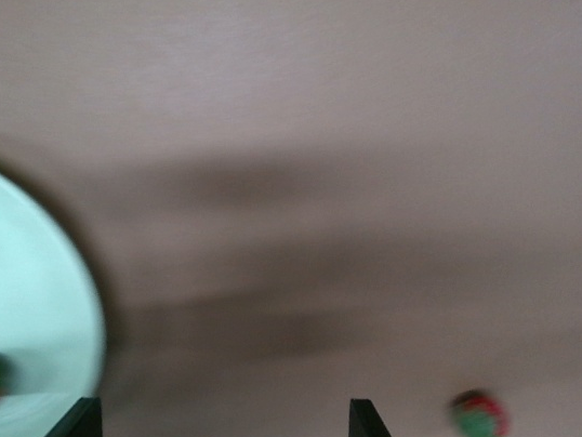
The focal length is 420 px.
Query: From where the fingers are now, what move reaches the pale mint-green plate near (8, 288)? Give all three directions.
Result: Your fingertips get to the pale mint-green plate near (8, 288) if you move the hand 130 mm to the left, 33 mm up and 77 mm forward.
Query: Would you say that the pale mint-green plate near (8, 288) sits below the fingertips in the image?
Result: No.
